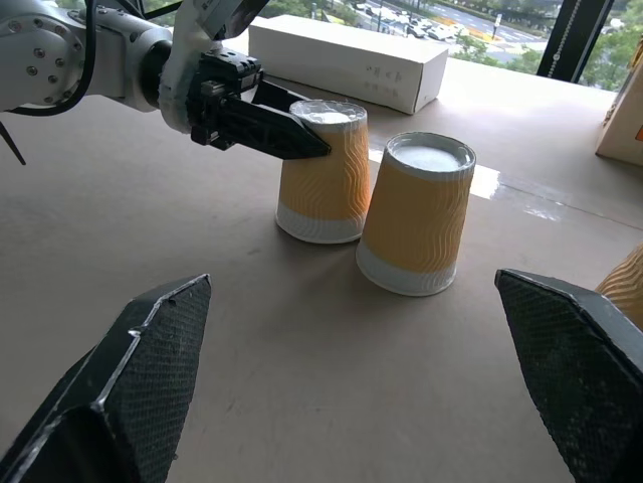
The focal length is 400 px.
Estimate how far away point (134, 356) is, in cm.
6.4
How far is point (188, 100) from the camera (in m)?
0.26
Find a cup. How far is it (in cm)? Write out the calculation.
Pixel: (409, 244)
Endpoints: (400, 292), (431, 133)
Apparent size = √((431 − 400)² + (292 − 133)²) = 162 px
Actual size ≈ 10.5 cm
Depth = focal length × actual size / apparent size = 400 × 10.5 / 162 = 25.9 cm
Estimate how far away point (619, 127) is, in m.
0.41
